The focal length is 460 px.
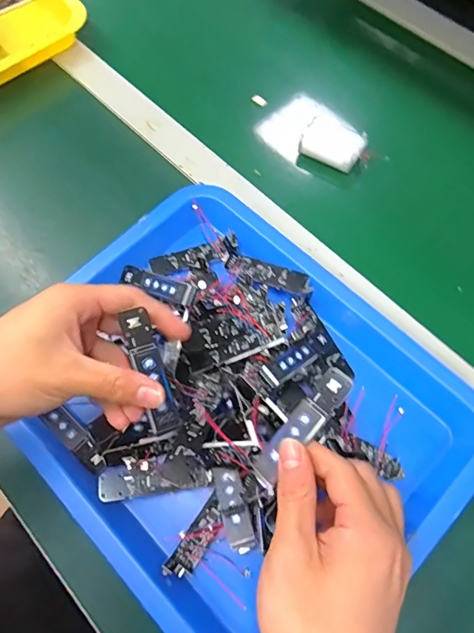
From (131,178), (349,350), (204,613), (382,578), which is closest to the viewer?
(382,578)

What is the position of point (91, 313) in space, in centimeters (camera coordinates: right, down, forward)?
(-8.7, -0.2, 27.3)

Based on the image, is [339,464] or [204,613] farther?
[204,613]

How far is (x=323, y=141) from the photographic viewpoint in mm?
461

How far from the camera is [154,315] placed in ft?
0.952

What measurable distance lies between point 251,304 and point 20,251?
0.226 meters

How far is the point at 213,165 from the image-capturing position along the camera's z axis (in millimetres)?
462

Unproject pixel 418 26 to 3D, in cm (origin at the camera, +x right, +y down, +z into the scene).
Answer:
(24.8, -39.3, 62.3)

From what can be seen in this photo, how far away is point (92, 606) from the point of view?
0.332 metres

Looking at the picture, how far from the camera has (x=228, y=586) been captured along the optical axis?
308 millimetres

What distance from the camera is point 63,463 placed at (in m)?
0.334

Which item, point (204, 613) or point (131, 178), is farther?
point (131, 178)

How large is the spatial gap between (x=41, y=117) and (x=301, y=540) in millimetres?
497

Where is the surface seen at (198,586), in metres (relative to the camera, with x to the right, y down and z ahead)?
(-0.026, 0.184, 0.311)

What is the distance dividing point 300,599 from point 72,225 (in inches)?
14.62

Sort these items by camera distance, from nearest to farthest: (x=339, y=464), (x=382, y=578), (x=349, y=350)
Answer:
(x=382, y=578) < (x=339, y=464) < (x=349, y=350)

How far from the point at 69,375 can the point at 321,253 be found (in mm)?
258

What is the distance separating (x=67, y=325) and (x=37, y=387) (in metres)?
0.038

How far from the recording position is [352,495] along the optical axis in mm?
229

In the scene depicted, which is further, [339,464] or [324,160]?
[324,160]

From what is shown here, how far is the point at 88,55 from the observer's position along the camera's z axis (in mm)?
541

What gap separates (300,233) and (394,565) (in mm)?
291

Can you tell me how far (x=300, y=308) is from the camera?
1.278ft
